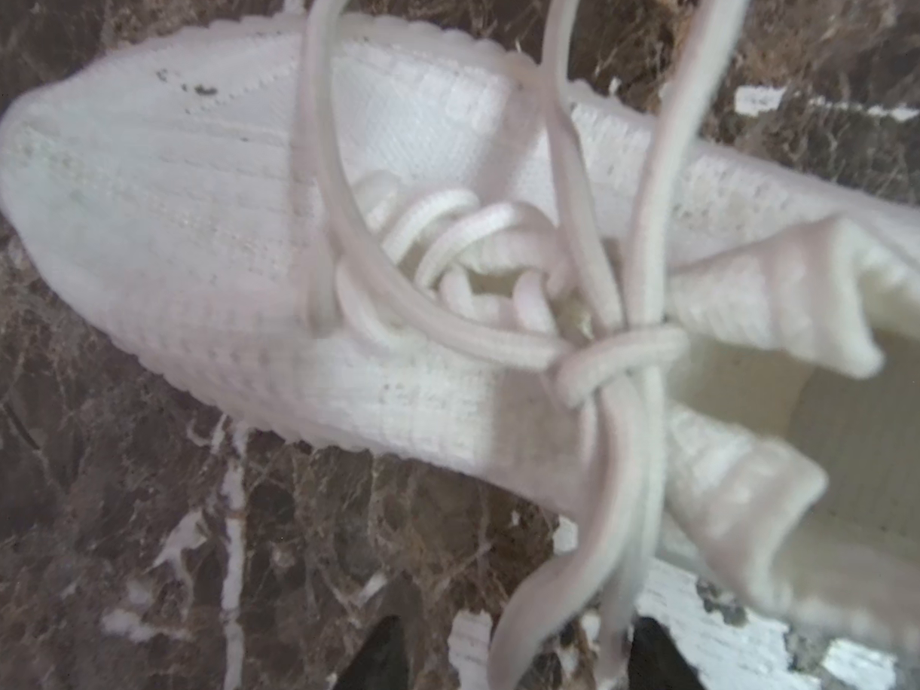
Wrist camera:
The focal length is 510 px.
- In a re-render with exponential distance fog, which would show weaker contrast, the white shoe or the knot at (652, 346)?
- The white shoe.
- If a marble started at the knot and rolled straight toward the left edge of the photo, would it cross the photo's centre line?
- Yes.
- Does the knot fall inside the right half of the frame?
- Yes.
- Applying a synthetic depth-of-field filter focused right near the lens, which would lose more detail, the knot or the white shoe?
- The white shoe.
